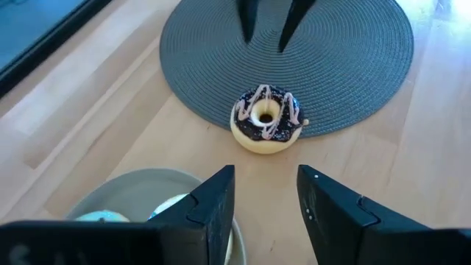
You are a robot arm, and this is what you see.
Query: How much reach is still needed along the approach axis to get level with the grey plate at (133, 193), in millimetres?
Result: 136
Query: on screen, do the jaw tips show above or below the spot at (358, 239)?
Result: above
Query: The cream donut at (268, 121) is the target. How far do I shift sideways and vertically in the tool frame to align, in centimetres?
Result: right: 2.5 / down: 2.2
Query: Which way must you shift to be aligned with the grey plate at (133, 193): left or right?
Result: left
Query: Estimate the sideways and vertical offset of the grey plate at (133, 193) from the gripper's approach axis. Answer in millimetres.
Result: left: 130 / down: 101
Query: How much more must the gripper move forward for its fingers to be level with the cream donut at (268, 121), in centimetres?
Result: 16.3
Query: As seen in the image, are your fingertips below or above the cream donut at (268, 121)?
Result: below
